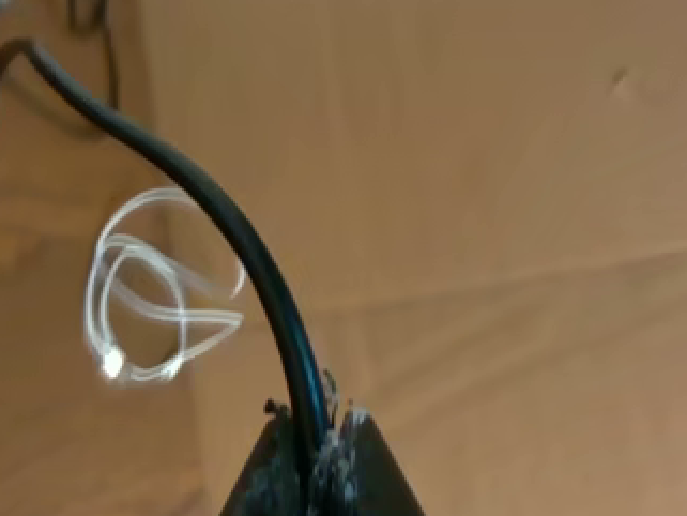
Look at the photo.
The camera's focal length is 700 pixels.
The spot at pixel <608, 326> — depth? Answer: about 46.3 cm
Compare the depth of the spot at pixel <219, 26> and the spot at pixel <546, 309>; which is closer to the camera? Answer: the spot at pixel <546, 309>
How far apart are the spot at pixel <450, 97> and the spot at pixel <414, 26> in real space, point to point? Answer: about 6.1 cm
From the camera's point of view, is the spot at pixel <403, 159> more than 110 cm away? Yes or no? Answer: no
